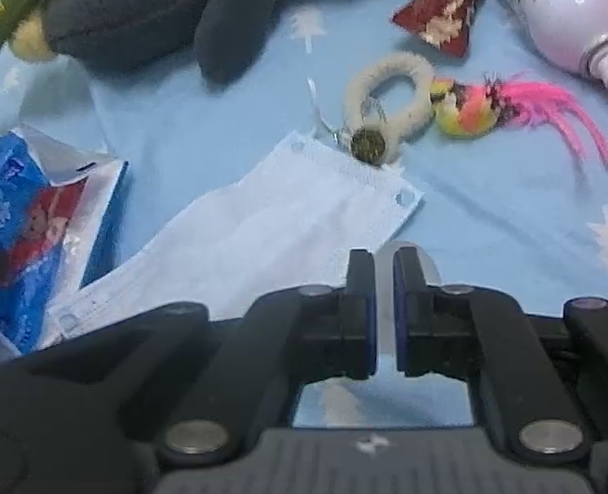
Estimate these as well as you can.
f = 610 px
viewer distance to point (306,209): 314 mm
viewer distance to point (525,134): 302 mm
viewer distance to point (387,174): 314 mm
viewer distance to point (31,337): 285 mm
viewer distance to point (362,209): 306 mm
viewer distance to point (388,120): 327 mm
